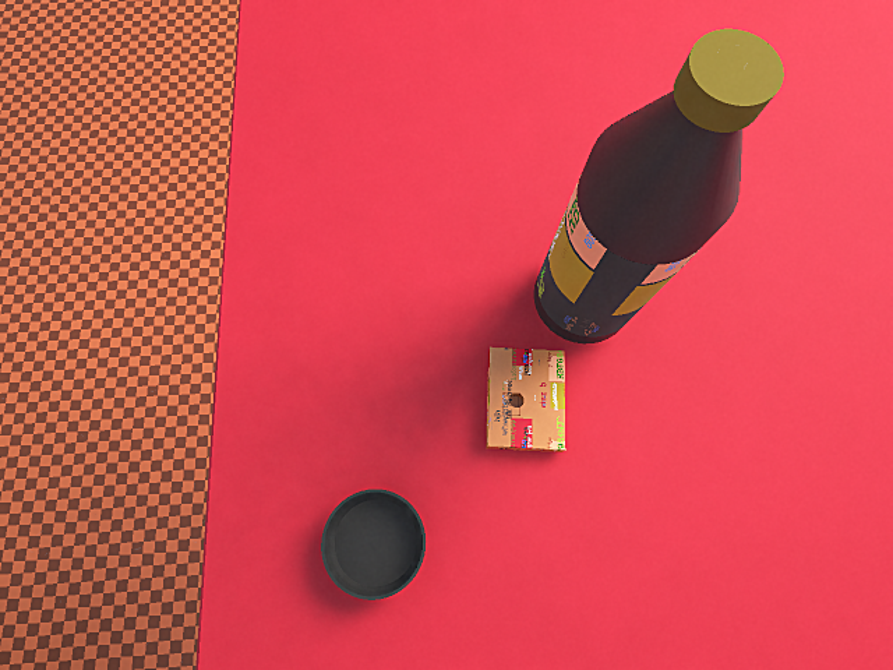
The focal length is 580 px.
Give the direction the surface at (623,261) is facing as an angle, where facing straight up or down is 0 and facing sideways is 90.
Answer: 90°
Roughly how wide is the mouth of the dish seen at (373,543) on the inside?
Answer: 2.1 inches
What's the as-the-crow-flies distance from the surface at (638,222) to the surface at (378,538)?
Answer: 8.6 inches
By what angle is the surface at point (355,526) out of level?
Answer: 0°
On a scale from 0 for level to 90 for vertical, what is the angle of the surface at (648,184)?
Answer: 65°
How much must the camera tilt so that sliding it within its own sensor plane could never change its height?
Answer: 17°
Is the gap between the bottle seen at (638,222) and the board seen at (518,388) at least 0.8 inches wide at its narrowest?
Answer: no
